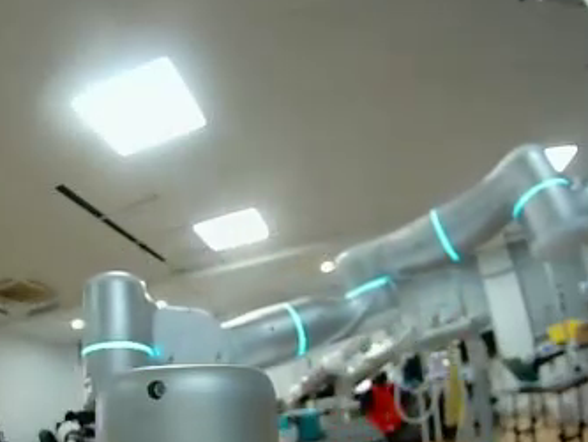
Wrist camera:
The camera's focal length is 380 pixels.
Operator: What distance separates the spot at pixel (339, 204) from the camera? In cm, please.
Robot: 363.4
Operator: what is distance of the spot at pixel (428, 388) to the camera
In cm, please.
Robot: 453.9
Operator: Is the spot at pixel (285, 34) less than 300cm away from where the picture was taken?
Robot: Yep
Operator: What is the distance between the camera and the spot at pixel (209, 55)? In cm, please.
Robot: 185.7
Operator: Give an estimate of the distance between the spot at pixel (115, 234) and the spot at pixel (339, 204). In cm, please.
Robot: 212.9
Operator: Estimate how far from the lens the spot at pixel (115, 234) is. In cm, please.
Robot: 312.5
